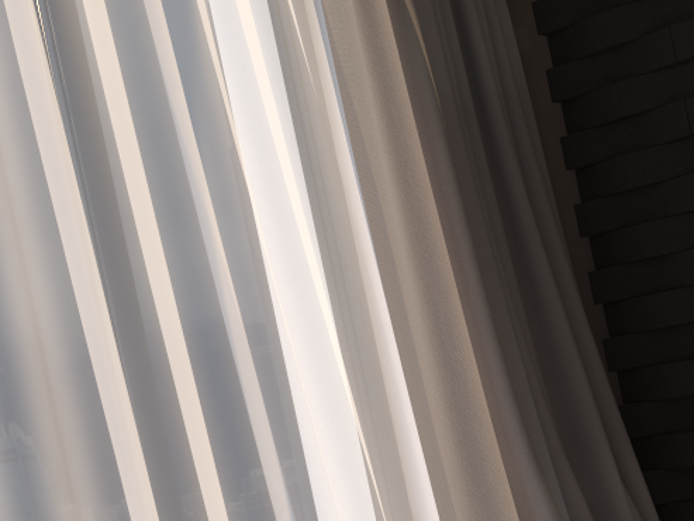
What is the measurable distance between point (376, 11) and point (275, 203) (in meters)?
0.68

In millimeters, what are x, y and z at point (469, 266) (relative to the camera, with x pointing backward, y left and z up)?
(-3024, -300, -16)

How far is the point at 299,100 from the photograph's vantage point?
2742 millimetres

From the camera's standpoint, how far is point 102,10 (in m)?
2.18

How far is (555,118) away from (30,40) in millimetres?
2032

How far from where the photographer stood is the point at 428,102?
3.07m

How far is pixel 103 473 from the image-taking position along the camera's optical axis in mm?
1982

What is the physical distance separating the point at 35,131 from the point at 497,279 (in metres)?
1.49

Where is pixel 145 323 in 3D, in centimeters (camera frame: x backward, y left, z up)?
(-213, 34, -11)

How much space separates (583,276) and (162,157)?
5.73 ft

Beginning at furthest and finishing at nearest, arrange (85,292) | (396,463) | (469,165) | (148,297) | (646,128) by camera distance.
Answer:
(646,128), (469,165), (396,463), (148,297), (85,292)

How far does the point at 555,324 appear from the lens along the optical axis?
3337 mm

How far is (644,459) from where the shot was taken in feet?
11.6

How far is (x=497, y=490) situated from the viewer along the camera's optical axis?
293cm

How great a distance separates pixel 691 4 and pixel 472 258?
973mm

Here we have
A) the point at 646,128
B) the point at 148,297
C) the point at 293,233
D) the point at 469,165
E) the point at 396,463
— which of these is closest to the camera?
the point at 148,297

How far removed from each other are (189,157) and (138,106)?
5.2 inches

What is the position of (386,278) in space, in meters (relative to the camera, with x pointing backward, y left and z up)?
(-2.87, -0.09, -0.04)

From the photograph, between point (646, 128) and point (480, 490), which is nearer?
point (480, 490)

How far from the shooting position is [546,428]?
125 inches

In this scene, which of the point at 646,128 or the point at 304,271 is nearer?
the point at 304,271

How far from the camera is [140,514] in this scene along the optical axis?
198 cm

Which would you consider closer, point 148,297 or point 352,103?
point 148,297
